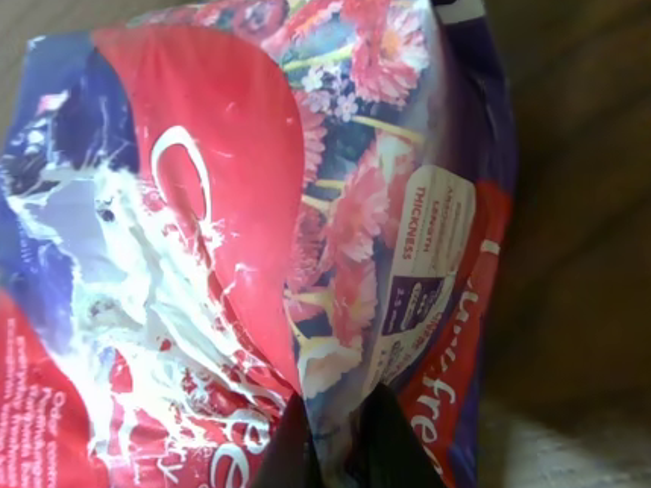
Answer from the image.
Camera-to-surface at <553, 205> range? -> 10.6 cm
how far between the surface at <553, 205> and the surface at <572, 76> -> 2.8 cm
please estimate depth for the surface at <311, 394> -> 7.7 cm
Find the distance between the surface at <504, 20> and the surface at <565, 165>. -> 3.7 cm
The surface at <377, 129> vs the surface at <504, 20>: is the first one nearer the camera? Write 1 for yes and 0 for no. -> 1
